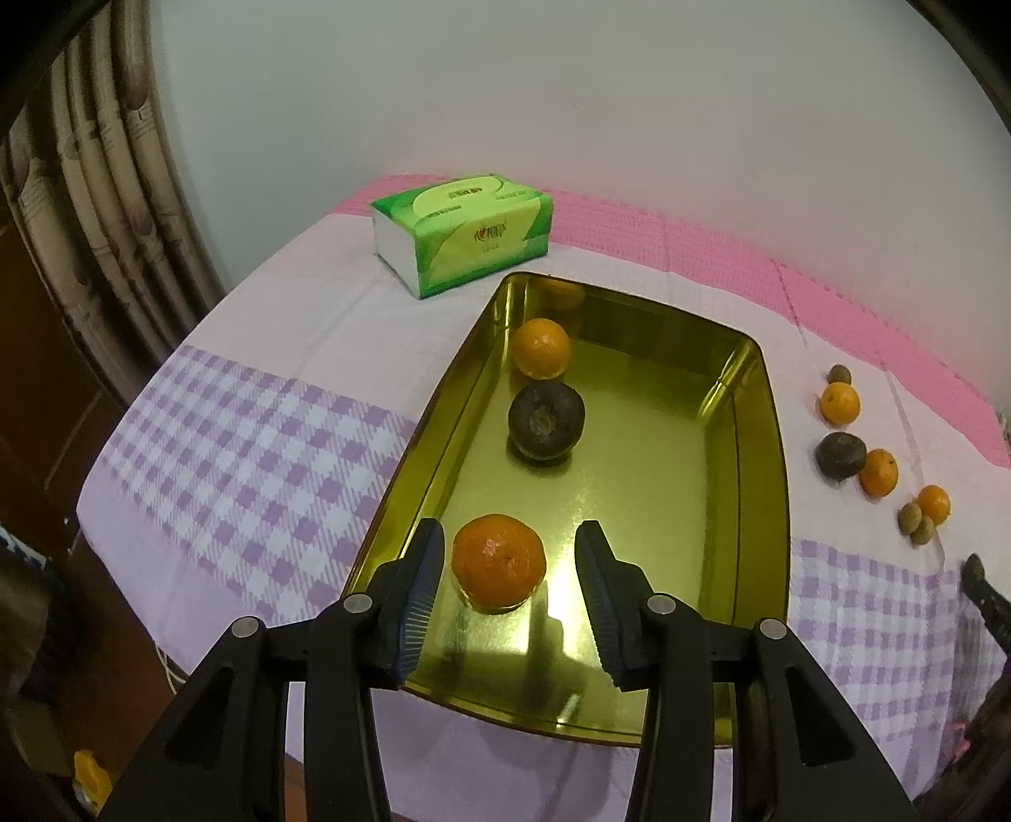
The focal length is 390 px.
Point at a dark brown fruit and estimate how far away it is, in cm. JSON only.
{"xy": [545, 412], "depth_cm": 19.9}
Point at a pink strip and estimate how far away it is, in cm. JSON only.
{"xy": [605, 226], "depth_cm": 38.7}
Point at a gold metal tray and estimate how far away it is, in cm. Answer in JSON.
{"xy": [679, 466], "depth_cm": 21.4}
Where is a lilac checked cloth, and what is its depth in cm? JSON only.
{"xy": [265, 475], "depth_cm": 19.9}
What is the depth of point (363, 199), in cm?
42.7
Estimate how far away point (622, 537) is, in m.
0.189
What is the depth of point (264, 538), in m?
0.178
